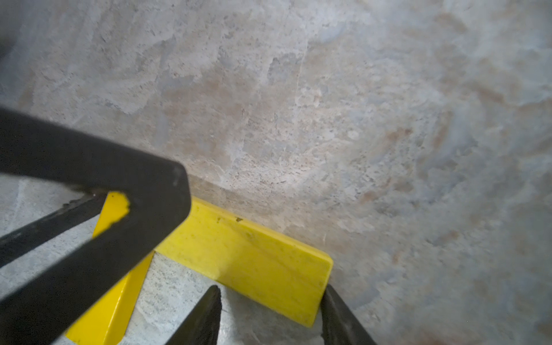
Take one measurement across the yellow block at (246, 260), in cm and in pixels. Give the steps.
True size ≈ 3.0 cm
Endpoints: (233, 288), (264, 227)
Size in pixels = sqrt((264 - 233)^2 + (288 - 227)^2) = 68 px
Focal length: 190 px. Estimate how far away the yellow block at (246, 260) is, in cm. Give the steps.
Distance from the camera = focal length * true size / size in pixels = 190 * 3.0 / 68 = 8.4 cm
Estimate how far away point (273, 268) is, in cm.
8.8
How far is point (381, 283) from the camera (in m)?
0.098
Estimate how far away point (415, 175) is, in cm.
10.1
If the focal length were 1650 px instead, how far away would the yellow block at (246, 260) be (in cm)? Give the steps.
Distance from the camera = focal length * true size / size in pixels = 1650 * 3.0 / 68 = 72.8 cm
